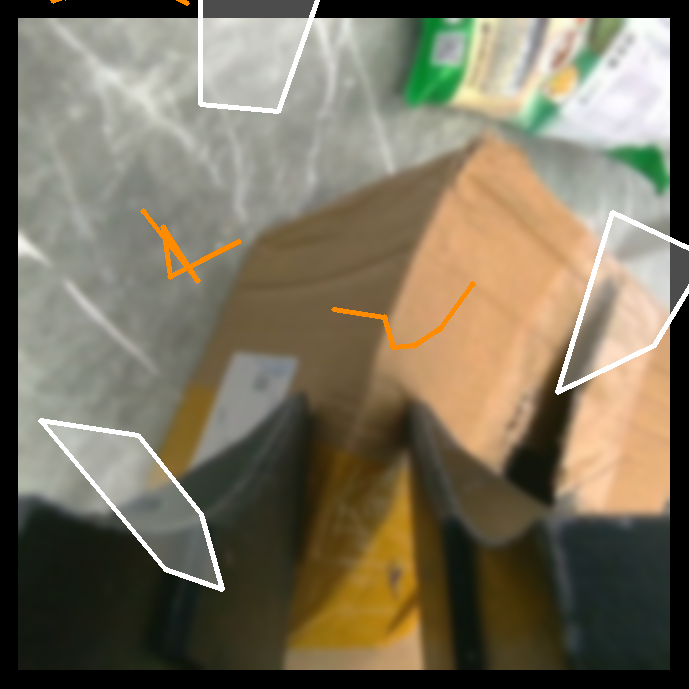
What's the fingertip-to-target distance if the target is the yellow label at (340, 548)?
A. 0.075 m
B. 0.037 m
B.
